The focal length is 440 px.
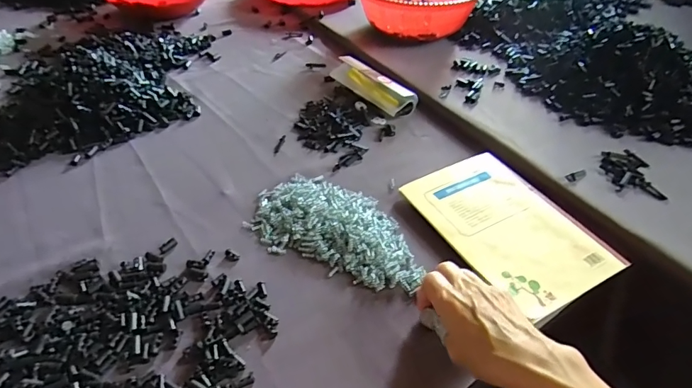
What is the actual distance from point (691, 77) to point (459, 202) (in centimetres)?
44.0

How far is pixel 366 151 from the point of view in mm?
596

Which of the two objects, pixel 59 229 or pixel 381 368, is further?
pixel 59 229

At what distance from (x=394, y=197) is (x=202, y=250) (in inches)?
8.96

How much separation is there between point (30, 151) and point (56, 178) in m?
0.068

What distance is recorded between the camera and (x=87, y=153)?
59.2 centimetres

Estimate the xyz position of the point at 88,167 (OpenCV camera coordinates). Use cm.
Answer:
(-33.6, -3.5, 57.5)

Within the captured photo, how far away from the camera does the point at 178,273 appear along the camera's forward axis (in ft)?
1.452

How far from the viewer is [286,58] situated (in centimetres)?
80.8

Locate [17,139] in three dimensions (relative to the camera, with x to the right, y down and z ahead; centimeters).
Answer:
(-44.0, -7.3, 58.9)

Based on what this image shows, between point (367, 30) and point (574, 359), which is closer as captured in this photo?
point (574, 359)

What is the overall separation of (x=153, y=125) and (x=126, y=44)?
240 mm

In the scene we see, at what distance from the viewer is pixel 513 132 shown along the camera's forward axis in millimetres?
617

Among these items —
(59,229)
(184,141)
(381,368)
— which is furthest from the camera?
(184,141)

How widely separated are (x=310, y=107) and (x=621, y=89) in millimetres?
456

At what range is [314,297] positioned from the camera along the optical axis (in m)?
0.427

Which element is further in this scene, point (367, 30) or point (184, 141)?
point (367, 30)

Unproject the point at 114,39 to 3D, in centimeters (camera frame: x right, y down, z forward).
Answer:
(-41.1, -27.5, 78.3)

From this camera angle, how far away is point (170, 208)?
518 mm

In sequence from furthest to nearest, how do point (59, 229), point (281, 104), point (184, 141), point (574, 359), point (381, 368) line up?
point (281, 104) > point (184, 141) > point (59, 229) > point (381, 368) > point (574, 359)

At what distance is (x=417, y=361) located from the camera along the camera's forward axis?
38.0cm

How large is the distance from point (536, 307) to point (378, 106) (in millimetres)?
373

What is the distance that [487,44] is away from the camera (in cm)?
80.1
